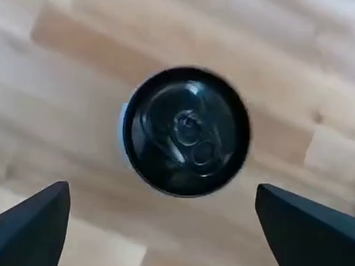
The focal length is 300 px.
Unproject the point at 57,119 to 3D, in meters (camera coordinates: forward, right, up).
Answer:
(0.261, -0.109, 0.012)

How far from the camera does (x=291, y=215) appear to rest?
0.297ft

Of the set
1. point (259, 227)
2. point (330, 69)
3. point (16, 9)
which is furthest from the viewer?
point (330, 69)

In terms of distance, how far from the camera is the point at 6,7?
0.847 feet

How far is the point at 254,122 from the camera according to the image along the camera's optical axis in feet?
1.00

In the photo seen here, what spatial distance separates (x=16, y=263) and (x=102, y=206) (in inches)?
8.16

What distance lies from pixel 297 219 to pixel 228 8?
264 mm

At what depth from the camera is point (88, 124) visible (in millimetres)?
267

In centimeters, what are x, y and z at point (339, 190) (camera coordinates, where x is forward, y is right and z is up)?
(32.0, 16.3, -6.0)

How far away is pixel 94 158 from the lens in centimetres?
26.6

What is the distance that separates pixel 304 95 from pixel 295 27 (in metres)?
0.07

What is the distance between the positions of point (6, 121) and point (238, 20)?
9.51 inches

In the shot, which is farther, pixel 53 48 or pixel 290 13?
pixel 290 13

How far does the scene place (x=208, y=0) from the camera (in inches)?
11.93

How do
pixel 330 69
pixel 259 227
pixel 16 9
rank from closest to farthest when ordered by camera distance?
pixel 16 9 < pixel 259 227 < pixel 330 69

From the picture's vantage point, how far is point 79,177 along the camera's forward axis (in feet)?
0.86

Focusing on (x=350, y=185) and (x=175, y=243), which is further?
(x=350, y=185)

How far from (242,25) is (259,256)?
228 millimetres

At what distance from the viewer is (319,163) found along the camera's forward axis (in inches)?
12.47

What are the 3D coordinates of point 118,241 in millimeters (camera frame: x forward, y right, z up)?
(265, -54, -100)

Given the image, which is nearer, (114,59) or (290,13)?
(114,59)

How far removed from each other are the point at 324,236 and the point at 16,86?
0.861ft

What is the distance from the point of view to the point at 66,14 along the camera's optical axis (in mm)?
270
